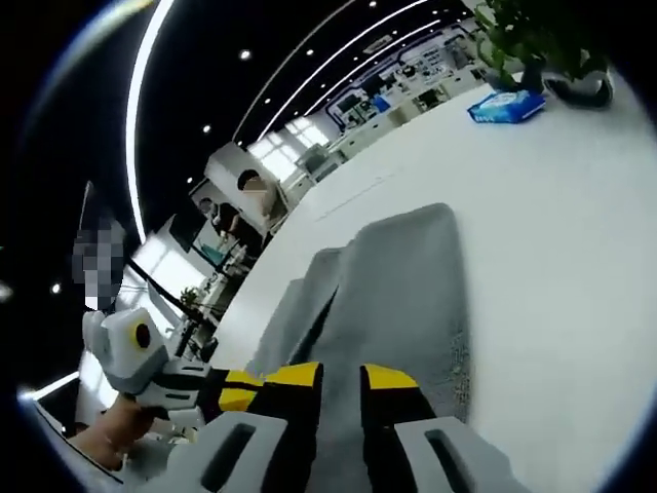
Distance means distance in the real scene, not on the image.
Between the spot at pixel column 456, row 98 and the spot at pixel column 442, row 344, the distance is 96.6cm.
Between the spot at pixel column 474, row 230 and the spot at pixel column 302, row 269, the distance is 34.7cm.
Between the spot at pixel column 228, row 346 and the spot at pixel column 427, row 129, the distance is 84.3cm.
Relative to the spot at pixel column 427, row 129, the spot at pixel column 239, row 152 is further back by 283.3cm.
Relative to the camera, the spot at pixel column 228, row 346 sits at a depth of 48.3cm.
